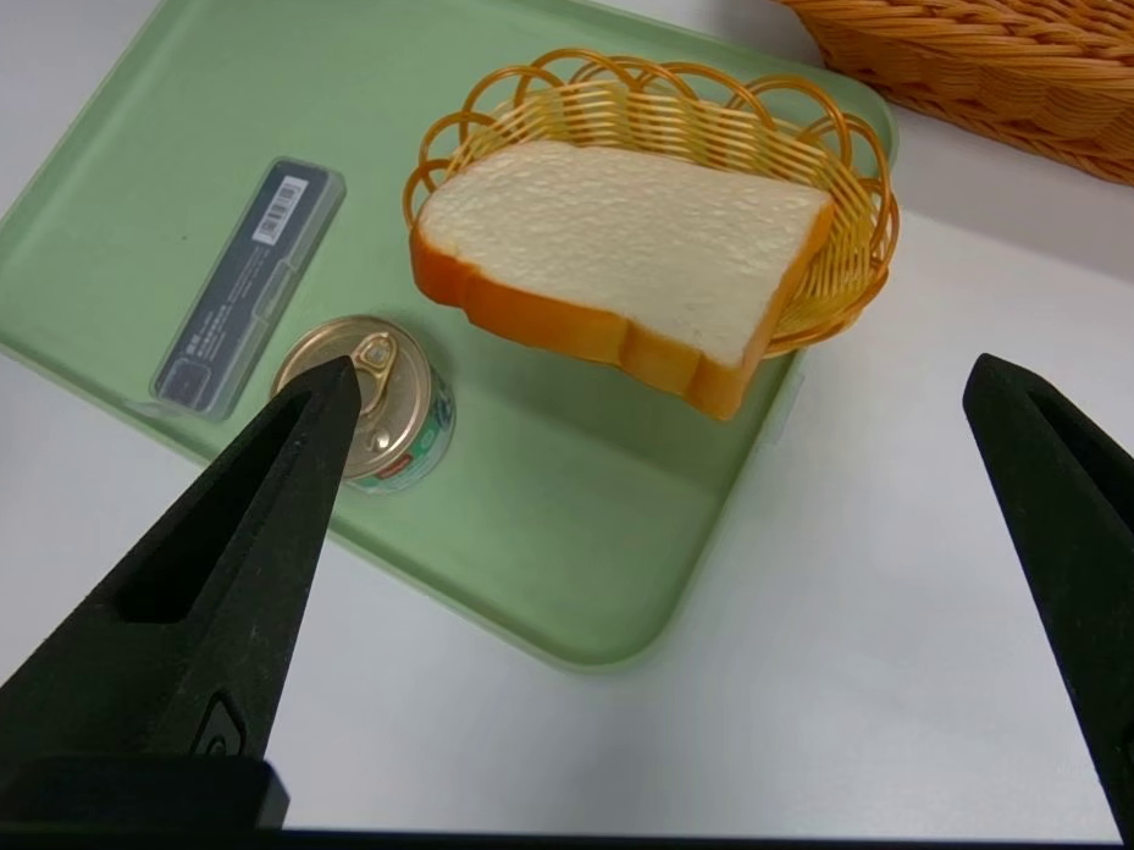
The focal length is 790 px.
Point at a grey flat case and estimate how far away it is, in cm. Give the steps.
Position in the image: (249, 290)
Edge pixels: (183, 412), (318, 166)
Size in pixels = √((318 − 183)² + (412 − 166)²) = 281 px
Physical size ≈ 12.6 cm
Distance = focal length × physical size / size in pixels = 790 × 12.6 / 281 = 35.4 cm
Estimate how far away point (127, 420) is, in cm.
35.4
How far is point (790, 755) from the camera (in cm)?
27.2
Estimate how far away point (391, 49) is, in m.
0.40
